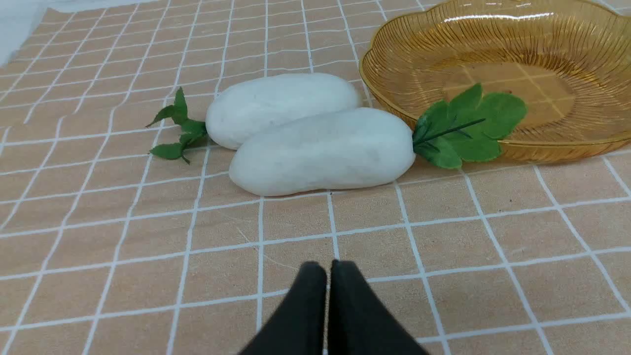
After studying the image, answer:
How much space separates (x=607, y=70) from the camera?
0.378 meters

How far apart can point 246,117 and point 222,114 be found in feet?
0.071

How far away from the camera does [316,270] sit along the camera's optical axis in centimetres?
10.7

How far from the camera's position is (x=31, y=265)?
0.945 feet

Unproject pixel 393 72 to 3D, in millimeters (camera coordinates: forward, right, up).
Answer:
(405, 69, 100)

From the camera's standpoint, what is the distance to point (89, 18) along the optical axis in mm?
612

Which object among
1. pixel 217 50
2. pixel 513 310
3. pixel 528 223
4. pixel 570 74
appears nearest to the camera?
pixel 513 310

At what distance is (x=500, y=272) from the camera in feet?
0.837

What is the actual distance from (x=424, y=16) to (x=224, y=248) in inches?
11.53

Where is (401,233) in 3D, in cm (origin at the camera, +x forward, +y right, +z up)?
(28.1, 5.3, -3.2)

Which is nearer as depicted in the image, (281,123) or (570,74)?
(281,123)

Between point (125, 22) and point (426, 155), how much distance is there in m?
0.477

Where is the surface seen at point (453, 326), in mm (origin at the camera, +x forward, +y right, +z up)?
(233, 71, -75)

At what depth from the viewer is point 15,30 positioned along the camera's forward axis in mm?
593

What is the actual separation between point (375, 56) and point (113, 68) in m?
0.296

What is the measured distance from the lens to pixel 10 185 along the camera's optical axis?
35.2 cm

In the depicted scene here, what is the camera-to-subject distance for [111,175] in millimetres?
352

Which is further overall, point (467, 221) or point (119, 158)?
point (119, 158)

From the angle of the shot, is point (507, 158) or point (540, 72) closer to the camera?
point (507, 158)

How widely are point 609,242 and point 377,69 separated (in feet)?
0.718

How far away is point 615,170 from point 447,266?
0.498 feet

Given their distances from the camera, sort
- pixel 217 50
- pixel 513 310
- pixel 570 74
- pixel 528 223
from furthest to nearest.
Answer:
pixel 217 50 → pixel 570 74 → pixel 528 223 → pixel 513 310

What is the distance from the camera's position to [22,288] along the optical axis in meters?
0.274
